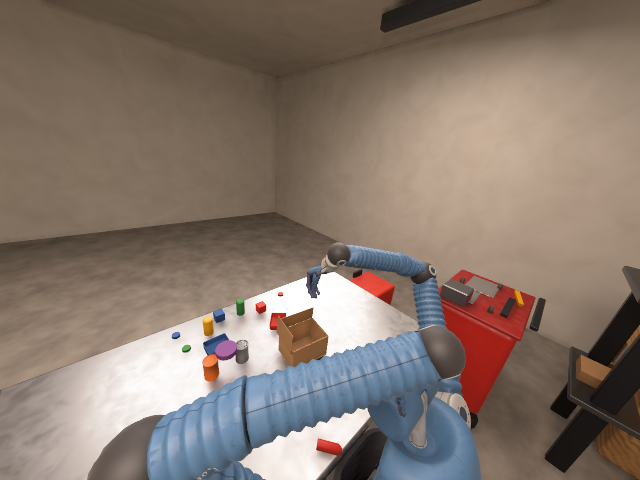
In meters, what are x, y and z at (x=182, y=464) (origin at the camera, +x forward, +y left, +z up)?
(0.283, 0.173, -0.282)

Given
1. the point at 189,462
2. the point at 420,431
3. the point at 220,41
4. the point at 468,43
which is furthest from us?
the point at 220,41

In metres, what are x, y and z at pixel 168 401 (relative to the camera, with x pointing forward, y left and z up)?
(0.886, 0.596, -0.636)

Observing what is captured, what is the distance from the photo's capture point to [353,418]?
89.0 cm

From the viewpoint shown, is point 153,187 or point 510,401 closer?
point 510,401

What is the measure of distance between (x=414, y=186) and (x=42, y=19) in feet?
18.893

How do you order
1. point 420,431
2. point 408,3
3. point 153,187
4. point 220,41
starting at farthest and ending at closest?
point 153,187, point 220,41, point 408,3, point 420,431

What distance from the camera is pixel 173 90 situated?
14.005ft

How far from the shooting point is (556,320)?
2.560 meters

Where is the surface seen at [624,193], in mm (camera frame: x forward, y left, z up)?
(2065, -2795, 427)

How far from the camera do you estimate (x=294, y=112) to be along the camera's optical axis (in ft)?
17.160

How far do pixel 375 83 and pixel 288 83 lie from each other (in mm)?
2501

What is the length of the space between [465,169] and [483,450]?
2.859m

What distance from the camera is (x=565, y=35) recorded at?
84.66 inches

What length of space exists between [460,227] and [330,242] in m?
2.437

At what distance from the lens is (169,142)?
14.721 ft

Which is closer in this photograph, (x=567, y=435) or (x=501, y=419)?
(x=567, y=435)

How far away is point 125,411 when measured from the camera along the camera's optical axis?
840mm

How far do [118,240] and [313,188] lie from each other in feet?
12.556

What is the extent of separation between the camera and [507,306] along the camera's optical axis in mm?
1577

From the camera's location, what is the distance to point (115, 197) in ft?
13.848

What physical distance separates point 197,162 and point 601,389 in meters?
6.166

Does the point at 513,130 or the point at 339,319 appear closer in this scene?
the point at 339,319
